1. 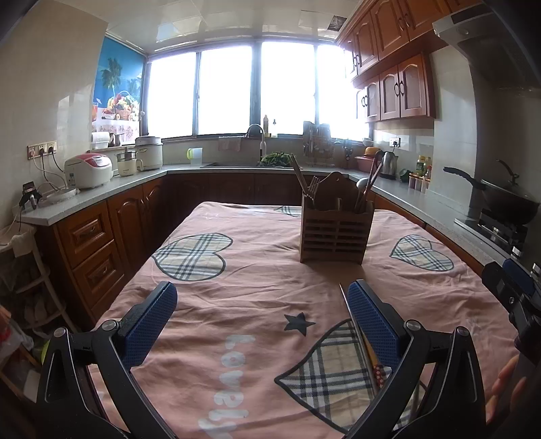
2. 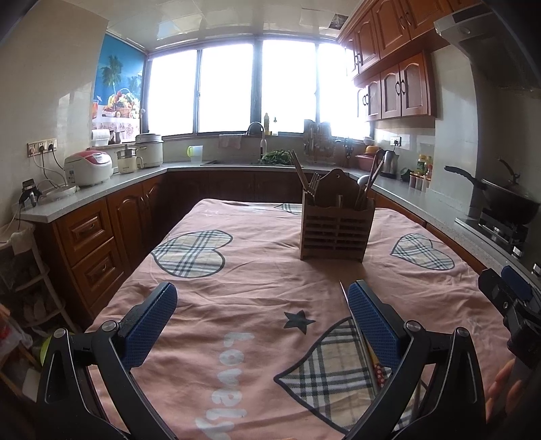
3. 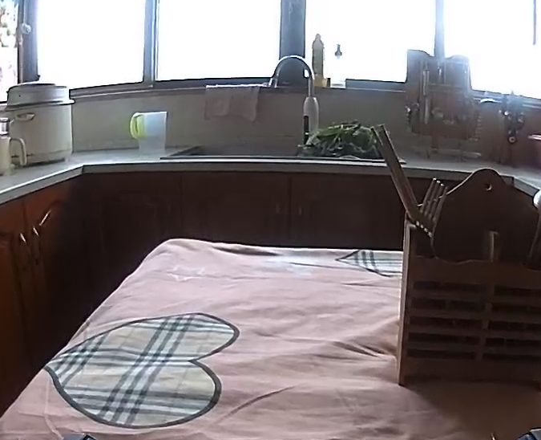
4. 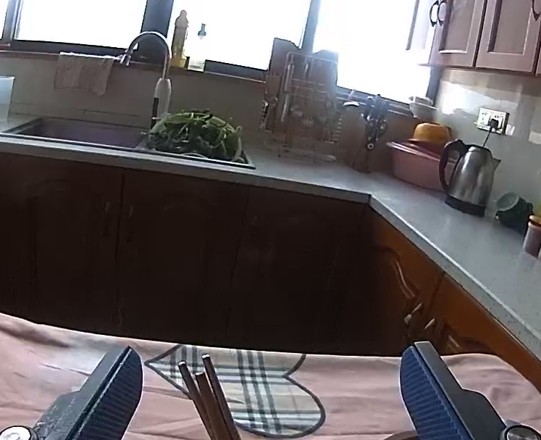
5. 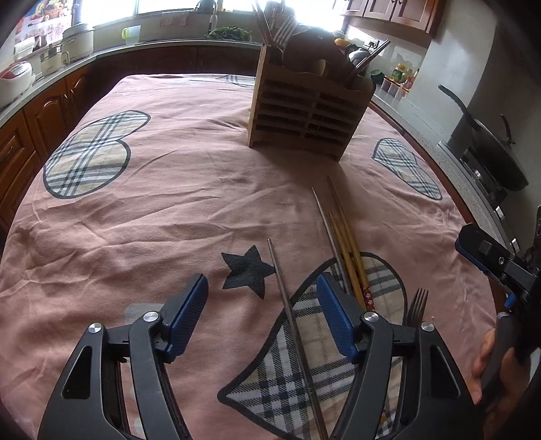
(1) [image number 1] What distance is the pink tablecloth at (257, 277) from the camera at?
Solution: approximately 36.7 cm
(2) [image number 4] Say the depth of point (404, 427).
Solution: approximately 43.4 cm
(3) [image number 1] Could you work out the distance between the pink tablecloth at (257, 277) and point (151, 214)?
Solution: approximately 125.8 cm
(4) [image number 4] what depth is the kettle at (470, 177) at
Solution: approximately 137.2 cm
